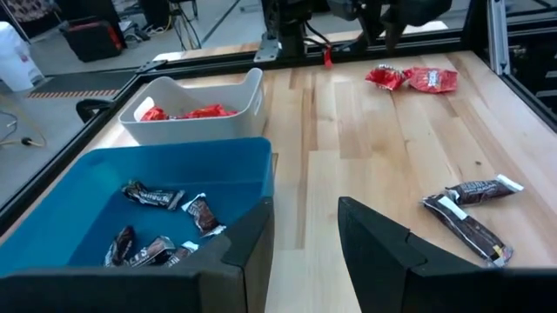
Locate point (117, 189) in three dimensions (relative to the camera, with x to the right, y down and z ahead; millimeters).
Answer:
(-233, 44, 398)

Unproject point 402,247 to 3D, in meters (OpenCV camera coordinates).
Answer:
(0.029, 0.021, 0.066)

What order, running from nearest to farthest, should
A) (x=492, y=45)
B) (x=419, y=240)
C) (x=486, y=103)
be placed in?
(x=419, y=240)
(x=486, y=103)
(x=492, y=45)

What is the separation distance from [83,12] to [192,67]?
13.404 ft

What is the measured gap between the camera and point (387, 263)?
0.066 meters

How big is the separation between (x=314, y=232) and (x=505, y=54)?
1.558 ft

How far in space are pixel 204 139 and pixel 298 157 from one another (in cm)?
13.1

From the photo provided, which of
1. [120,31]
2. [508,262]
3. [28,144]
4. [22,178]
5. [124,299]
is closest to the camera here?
[124,299]

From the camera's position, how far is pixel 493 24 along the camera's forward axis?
498mm

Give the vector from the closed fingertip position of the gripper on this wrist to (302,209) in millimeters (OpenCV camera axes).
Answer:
(15, 40, 220)

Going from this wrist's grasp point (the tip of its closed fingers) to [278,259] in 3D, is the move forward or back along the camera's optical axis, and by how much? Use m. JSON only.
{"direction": "forward", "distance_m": 0.179}

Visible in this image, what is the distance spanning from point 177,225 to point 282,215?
128 millimetres

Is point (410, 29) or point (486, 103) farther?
point (410, 29)

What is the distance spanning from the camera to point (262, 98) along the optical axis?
1.447ft

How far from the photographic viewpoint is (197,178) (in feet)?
1.252

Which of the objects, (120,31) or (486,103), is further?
(120,31)

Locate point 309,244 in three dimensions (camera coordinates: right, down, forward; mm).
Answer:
(30, 90, 296)

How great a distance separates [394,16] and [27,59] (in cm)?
428.3

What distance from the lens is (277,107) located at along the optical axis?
1.657 ft

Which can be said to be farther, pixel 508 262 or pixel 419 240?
pixel 508 262

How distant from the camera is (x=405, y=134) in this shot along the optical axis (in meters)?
0.400

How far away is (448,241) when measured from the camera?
0.275m

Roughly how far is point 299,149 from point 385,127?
0.433 feet

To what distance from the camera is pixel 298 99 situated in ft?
1.683

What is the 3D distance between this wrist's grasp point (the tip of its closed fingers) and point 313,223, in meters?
0.213

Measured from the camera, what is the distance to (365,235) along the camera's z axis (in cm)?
7.9

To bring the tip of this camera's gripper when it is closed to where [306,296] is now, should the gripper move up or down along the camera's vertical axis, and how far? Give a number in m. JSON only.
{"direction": "down", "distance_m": 0.107}
